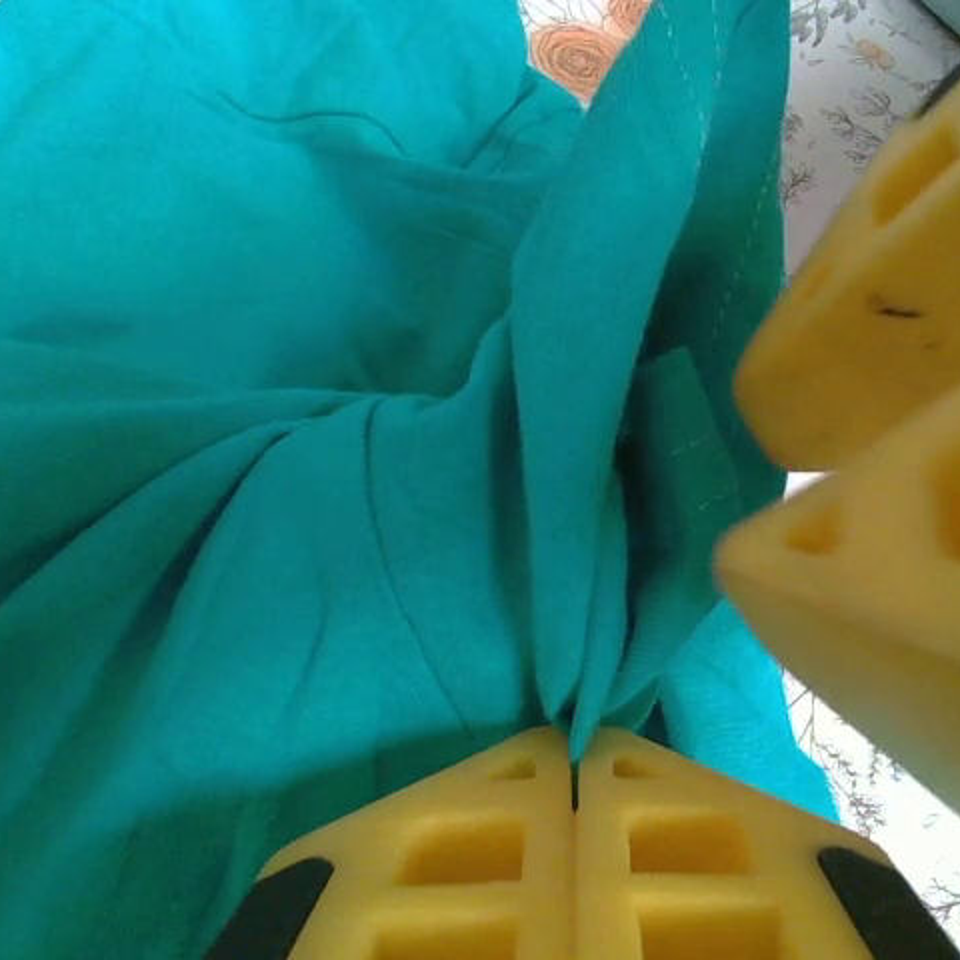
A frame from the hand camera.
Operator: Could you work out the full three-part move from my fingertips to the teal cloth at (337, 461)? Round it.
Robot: Left by 3 cm, up by 3 cm, forward by 2 cm.
